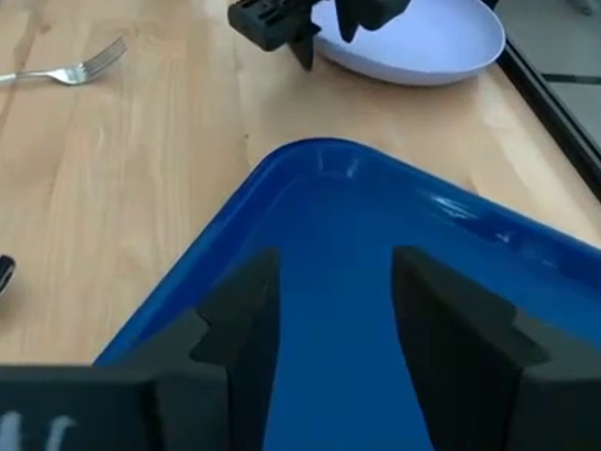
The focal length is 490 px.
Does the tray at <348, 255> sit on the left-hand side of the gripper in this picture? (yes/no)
No
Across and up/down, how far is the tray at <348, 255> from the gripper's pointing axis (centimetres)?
3.1 cm to the right, 10.9 cm down
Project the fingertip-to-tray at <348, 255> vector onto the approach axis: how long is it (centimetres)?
20.0 cm
